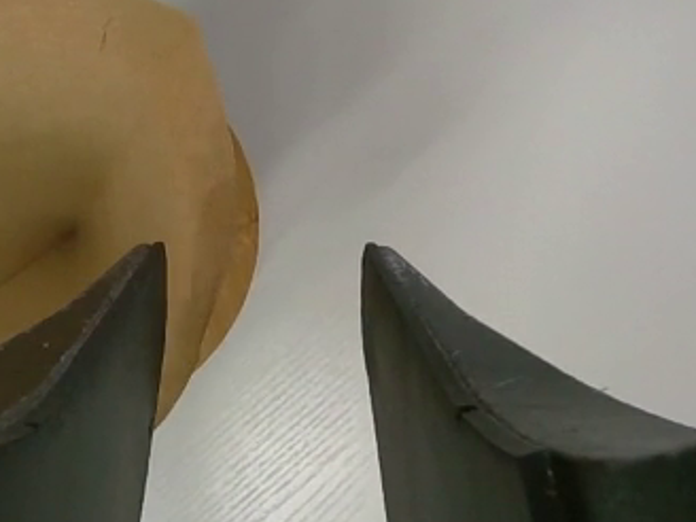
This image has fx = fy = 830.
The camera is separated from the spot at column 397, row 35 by 36.3 centimeters.
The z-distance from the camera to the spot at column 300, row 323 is 36.5 centimeters.
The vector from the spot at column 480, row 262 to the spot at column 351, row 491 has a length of 11.4 centimeters.
